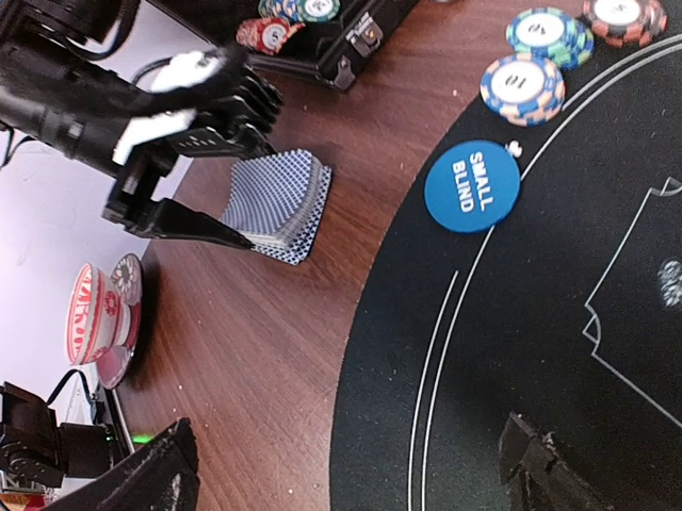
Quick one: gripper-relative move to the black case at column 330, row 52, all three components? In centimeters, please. It needs 1.3 centimetres left, 12.4 centimetres up and 19.8 centimetres forward.
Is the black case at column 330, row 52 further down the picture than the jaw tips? No.
